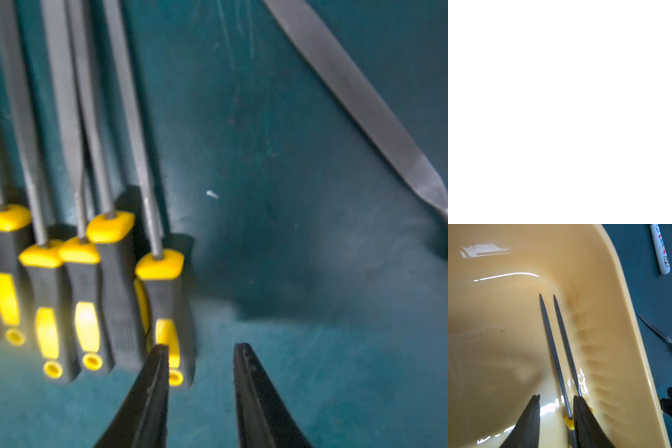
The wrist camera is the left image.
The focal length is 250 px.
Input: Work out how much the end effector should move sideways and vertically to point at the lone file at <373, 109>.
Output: right: 5.5 cm; up: 8.3 cm
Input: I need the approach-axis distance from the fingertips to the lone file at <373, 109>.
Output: about 2.0 cm
